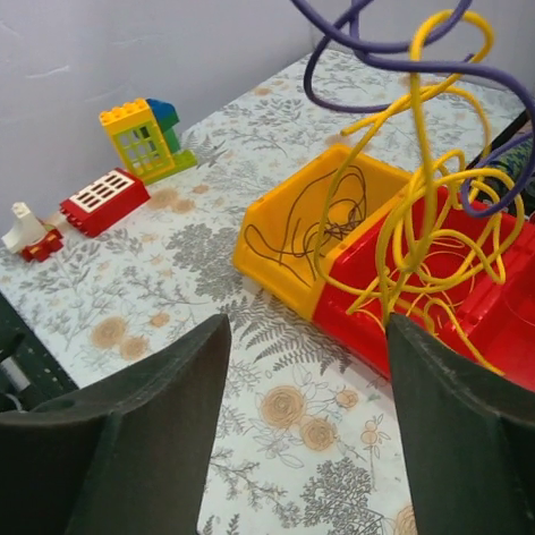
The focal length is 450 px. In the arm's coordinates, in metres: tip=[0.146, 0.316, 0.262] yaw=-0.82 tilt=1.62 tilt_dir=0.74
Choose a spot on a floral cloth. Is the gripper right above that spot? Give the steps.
Floral cloth: pixel (306, 460)
Spot straight below the gripper: (358, 519)
Error right in the picture ≈ -0.039 m
Error up in the picture ≈ 0.045 m
Picture right, in the arm's axes = (cos(yaw), sin(yaw)) = (cos(-0.82), sin(-0.82)) = (0.682, -0.731)
Picture up, in the arm's axes = (-sin(yaw), cos(yaw)) = (0.731, 0.682)
Move = error right × picture right + error up × picture up = -0.039 × (0.682, -0.731) + 0.045 × (0.731, 0.682) = (0.006, 0.059) m
Target = tip + move = (0.146, 0.316) + (0.006, 0.059) = (0.152, 0.375) m
Distance to move = √(0.006² + 0.059²) = 0.059 m
Lined up (within 0.02 m)? 0.059 ≥ 0.02, so no
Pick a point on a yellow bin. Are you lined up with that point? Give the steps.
Yellow bin: pixel (277, 240)
Spot straight below the gripper: (358, 519)
Error right in the picture ≈ -0.068 m
Error up in the picture ≈ 0.269 m
Picture right, in the arm's axes = (cos(yaw), sin(yaw)) = (cos(-0.82), sin(-0.82)) = (0.682, -0.731)
Picture up, in the arm's axes = (-sin(yaw), cos(yaw)) = (0.731, 0.682)
Move = error right × picture right + error up × picture up = -0.068 × (0.682, -0.731) + 0.269 × (0.731, 0.682) = (0.150, 0.233) m
Target = tip + move = (0.146, 0.316) + (0.150, 0.233) = (0.296, 0.549) m
Distance to move = √(0.150² + 0.233²) = 0.277 m
Lined up (within 0.02 m)? 0.277 ≥ 0.02, so no
